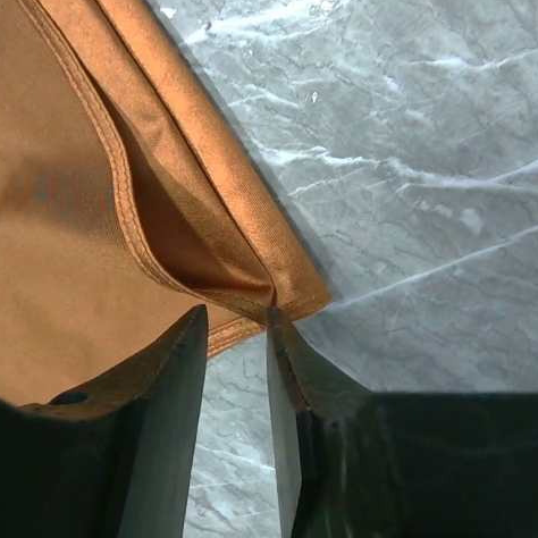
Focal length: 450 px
Relative to the jaws, the side-to-side position of the cloth @ [72, 198] is 65 millimetres left.
In the gripper's forward direction, the gap from the tips to the cloth @ [72, 198] measures 49 millimetres.
